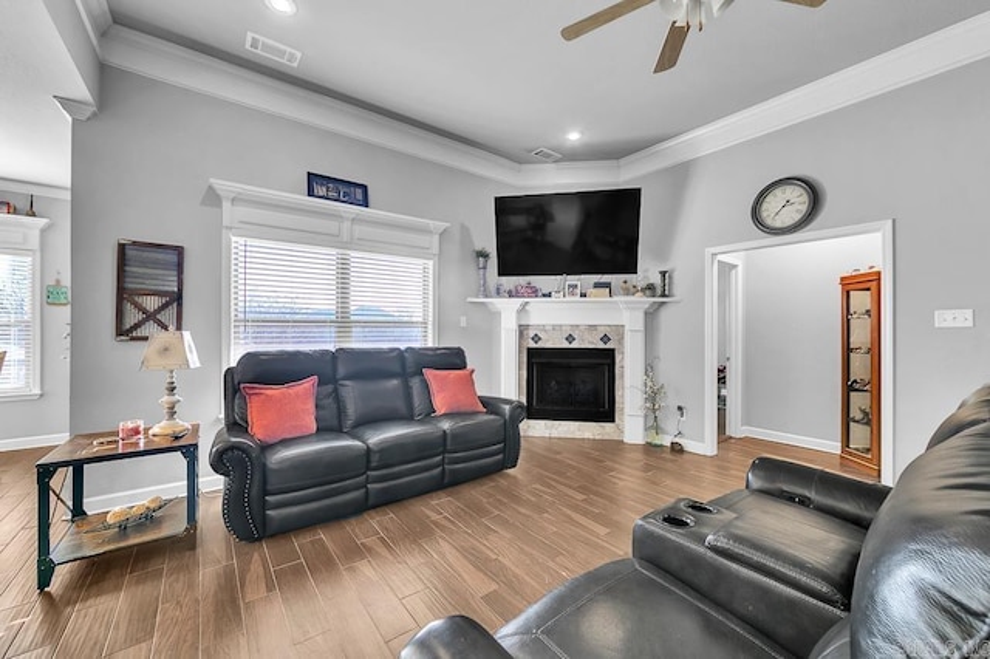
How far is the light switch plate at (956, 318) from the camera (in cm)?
272.1
